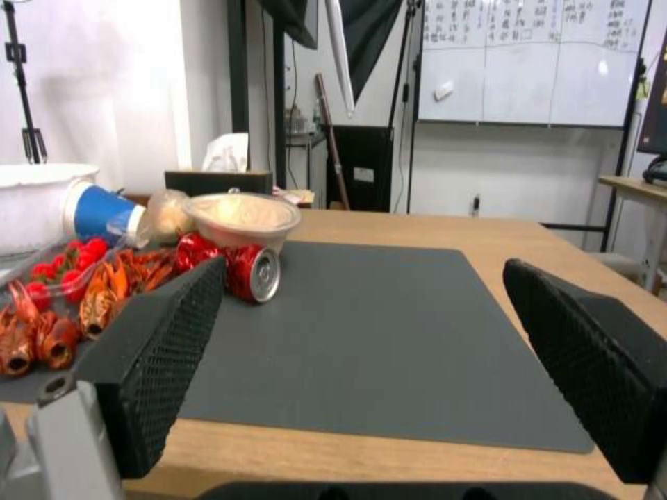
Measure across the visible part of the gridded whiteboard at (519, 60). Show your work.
Real span: about 142.0 cm
Edge pixels: (422, 59), (635, 63)
Apparent span = sqrt((635 - 422)^2 + (63 - 59)^2) = 213 px
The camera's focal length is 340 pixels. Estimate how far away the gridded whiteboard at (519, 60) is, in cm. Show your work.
Depth = focal length * real span / apparent span = 340 * 142.0 / 213 = 226.7 cm
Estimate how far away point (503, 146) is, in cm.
277.2
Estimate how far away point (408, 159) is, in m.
2.82
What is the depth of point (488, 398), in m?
0.29
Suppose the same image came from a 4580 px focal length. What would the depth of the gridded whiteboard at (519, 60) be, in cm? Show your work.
Depth = focal length * real span / apparent span = 4580 * 142.0 / 213 = 3053.3 cm
